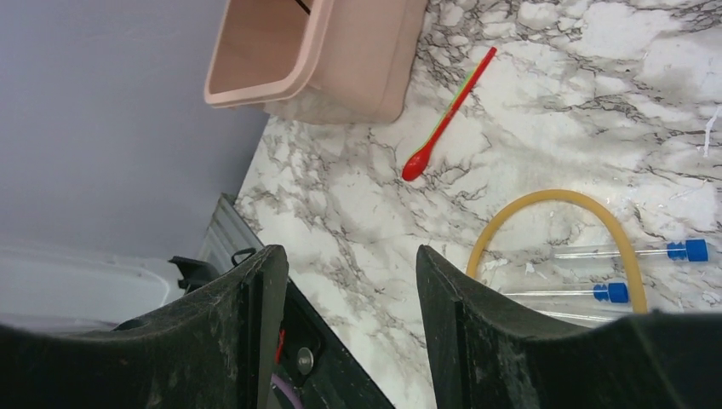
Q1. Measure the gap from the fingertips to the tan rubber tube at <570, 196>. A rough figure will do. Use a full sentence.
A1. The tan rubber tube at <570, 196> sits 19cm from the gripper's fingertips.

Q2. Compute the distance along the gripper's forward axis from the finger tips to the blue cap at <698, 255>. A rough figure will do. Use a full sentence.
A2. The approach depth from the fingertips to the blue cap at <698, 255> is about 3cm.

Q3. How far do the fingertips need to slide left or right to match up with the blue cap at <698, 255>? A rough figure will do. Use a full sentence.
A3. The TCP must translate sideways to align with the blue cap at <698, 255>, by 19cm to the right.

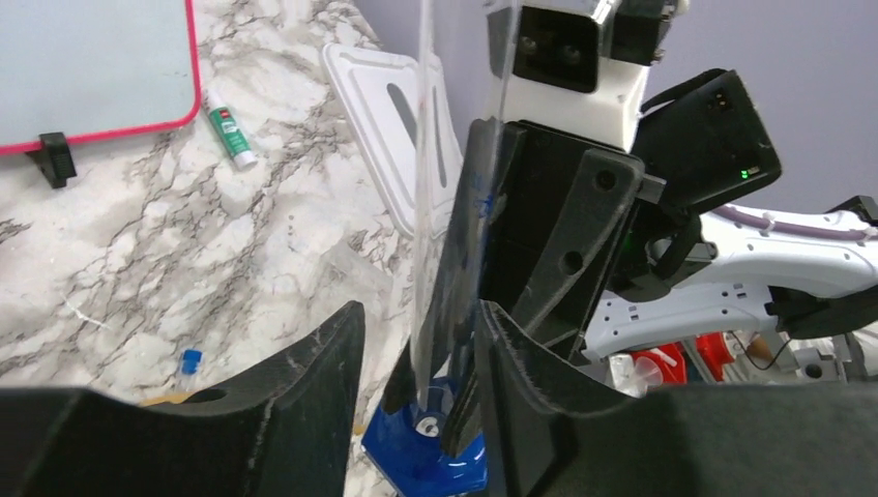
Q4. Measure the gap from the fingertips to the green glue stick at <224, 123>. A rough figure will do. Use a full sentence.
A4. The green glue stick at <224, 123> sits 38cm from the gripper's fingertips.

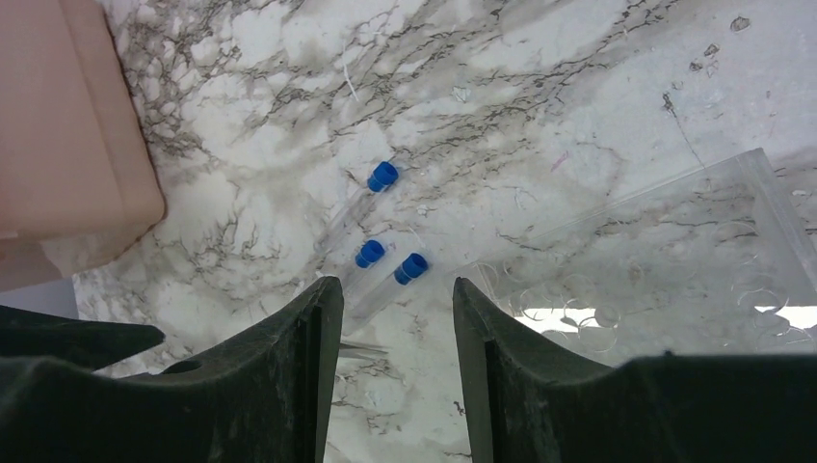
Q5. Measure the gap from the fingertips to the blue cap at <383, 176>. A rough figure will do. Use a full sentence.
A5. The blue cap at <383, 176> sits 11cm from the gripper's fingertips.

